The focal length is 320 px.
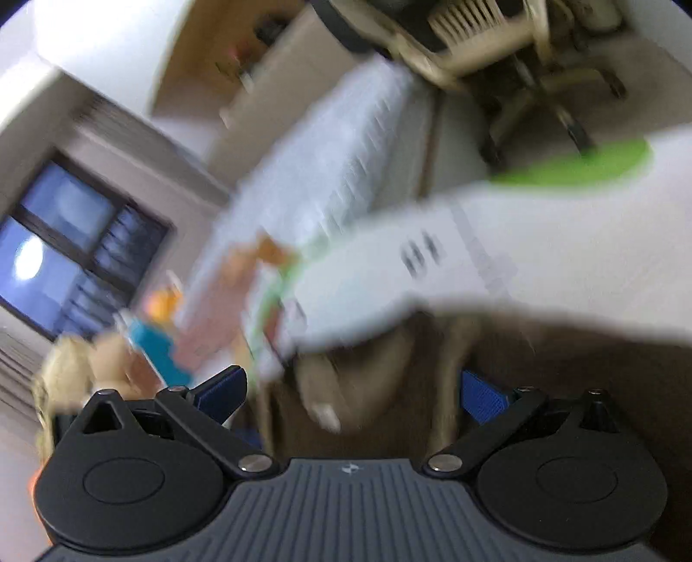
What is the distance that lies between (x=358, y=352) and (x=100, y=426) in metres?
0.167

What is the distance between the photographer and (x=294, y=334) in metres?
0.286

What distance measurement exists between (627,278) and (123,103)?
8.262 ft

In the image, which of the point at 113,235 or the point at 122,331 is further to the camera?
the point at 113,235

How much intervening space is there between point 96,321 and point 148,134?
5.565 feet

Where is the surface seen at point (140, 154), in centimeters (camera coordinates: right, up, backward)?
(-187.0, 121.8, -219.1)

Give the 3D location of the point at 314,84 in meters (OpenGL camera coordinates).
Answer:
(-0.163, 0.882, -1.149)

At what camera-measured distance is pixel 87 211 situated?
6.657 feet

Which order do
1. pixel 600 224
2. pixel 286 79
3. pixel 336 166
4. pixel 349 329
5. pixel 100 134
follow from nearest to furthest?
1. pixel 600 224
2. pixel 349 329
3. pixel 336 166
4. pixel 286 79
5. pixel 100 134

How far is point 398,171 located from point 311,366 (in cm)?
48.4

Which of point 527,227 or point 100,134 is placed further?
point 100,134

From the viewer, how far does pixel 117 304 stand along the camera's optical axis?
2.183 m

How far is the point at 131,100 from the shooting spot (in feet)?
4.750

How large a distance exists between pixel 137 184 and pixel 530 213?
305.4cm

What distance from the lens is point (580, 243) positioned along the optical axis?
12.6 cm

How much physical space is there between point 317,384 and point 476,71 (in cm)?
89.0

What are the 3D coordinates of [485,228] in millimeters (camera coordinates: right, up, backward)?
(77, 38, -173)

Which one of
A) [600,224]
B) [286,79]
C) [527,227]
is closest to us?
[600,224]

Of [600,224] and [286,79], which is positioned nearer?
[600,224]

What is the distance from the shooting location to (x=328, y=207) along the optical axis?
1.615 ft

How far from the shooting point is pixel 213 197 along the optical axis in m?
2.583

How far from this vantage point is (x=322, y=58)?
102.6cm

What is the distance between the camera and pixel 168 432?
0.235ft
